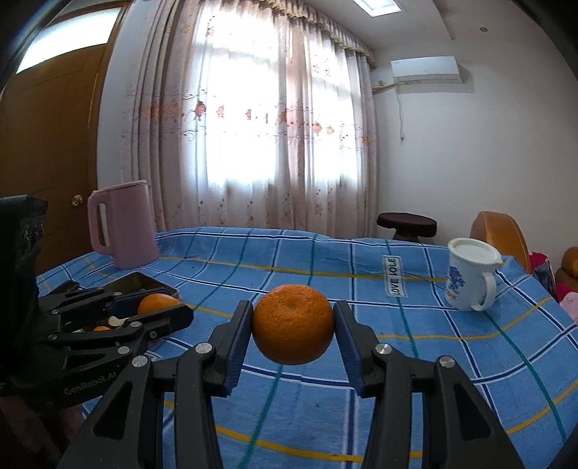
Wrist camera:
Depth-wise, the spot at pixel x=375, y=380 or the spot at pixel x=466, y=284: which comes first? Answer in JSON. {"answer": "spot at pixel x=375, y=380"}
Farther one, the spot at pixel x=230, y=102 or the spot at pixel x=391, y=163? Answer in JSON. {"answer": "spot at pixel x=391, y=163"}
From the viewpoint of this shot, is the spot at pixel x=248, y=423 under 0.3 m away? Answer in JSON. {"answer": true}
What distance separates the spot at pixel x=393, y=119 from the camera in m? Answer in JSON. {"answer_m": 2.044}
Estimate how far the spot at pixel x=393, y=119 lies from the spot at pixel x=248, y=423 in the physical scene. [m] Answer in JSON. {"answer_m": 2.795}
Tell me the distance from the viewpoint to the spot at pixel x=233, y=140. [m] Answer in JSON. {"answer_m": 1.198}
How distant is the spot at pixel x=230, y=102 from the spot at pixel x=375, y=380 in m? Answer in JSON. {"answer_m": 1.454}
